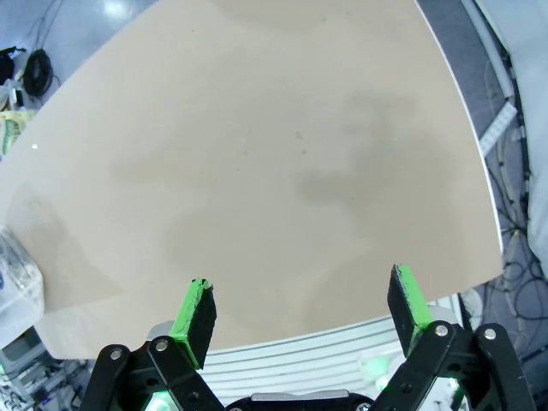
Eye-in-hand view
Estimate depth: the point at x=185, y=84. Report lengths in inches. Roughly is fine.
It's roughly 17in from the lens.

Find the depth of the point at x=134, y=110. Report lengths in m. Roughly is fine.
It's roughly 0.46m from the lens.

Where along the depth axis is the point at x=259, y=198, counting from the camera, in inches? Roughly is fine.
About 17in.

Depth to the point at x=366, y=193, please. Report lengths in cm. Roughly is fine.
The point at x=366, y=193 sits about 41cm away.

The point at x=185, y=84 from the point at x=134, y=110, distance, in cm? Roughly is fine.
Approximately 10cm.

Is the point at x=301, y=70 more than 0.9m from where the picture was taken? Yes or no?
No.

